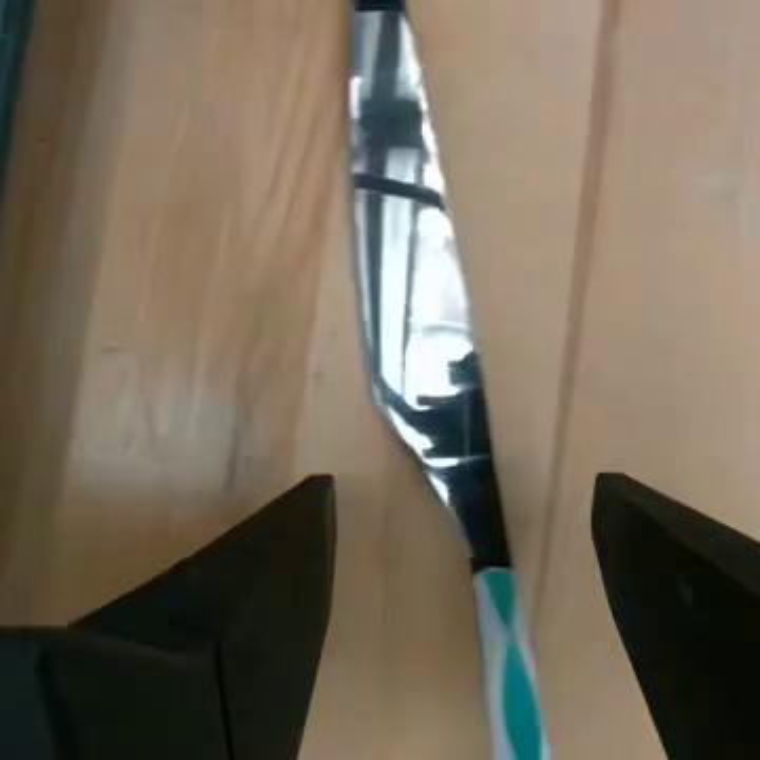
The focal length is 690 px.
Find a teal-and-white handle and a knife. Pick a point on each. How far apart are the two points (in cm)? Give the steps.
Teal-and-white handle: at (509, 655), depth ≈ 11.5 cm
Knife: at (416, 317), depth ≈ 12.0 cm
Gap across the image ≈ 5.9 cm
Depth gap = 12.0 − 11.5 = 0.5 cm
Straight-line distance = √(gap across the image² + depth gap²) = √(5.9² + 0.5²) = 5.9 cm
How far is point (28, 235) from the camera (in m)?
0.117
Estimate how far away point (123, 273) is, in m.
0.118
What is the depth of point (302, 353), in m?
0.120
